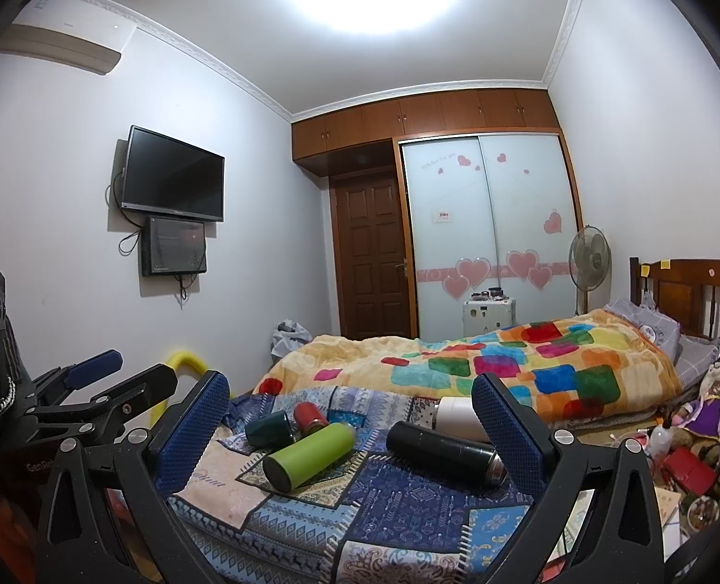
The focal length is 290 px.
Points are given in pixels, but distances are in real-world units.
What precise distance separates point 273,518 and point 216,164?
1817mm

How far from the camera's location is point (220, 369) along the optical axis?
5.188 ft

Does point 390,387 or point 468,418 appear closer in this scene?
point 468,418

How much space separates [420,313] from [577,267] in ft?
4.358

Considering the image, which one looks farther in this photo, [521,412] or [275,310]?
[275,310]

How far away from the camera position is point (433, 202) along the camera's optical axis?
228.9 cm

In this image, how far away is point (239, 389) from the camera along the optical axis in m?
1.725

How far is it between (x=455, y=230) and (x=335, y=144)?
1.346m

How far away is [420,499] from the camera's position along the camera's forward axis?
323 millimetres

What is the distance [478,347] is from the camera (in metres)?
1.045

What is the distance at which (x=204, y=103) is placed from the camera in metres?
1.434

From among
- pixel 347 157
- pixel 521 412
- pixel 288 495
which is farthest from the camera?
pixel 347 157

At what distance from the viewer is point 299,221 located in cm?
270.0

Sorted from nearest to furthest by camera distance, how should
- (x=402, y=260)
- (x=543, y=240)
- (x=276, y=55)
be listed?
(x=276, y=55)
(x=543, y=240)
(x=402, y=260)

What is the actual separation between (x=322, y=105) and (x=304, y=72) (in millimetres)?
615

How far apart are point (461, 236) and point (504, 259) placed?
1.321ft

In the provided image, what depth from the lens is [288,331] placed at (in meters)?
2.121

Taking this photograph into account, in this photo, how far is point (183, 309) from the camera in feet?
4.476

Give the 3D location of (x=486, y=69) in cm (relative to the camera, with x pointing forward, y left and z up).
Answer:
(176.8, -110.8, 191.1)

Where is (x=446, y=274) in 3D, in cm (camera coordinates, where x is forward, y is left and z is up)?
(229.9, -70.5, 14.4)

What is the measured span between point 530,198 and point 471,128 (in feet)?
2.518

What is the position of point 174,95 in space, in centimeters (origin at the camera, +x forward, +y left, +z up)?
(116.9, 110.3, 119.6)
